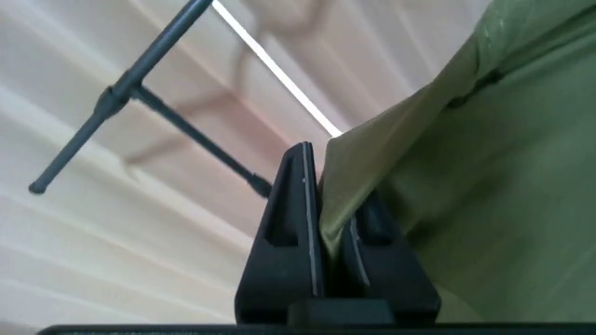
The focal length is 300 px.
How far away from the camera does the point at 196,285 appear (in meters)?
1.06

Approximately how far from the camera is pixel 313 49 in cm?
65.4

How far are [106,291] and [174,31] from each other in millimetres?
945

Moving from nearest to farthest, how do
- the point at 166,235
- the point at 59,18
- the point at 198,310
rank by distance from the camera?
the point at 59,18 < the point at 166,235 < the point at 198,310

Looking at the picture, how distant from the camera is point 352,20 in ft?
2.03

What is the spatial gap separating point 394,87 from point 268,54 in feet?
1.03

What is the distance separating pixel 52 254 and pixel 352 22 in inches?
39.16

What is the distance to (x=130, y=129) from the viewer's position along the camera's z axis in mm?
687

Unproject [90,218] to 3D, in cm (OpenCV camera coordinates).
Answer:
(-54.5, 13.7, 80.4)

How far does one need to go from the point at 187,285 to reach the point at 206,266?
0.376 ft

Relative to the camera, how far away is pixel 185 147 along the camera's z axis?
0.75 meters

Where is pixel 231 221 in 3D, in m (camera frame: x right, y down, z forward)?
(-0.185, 0.155, 0.871)

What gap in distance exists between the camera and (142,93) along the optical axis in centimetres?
46.3

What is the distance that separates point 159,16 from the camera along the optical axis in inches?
22.71

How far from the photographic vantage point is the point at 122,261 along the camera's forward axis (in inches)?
36.27

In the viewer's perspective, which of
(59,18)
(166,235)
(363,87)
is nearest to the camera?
(59,18)

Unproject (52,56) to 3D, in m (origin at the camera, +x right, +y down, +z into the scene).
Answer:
(-0.456, -0.206, 0.567)

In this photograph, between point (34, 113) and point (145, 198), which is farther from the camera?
point (145, 198)

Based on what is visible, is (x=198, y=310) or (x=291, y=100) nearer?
(x=291, y=100)

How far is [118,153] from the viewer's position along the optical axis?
2.267 ft

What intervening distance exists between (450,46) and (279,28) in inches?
15.70

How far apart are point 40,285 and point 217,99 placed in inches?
32.10
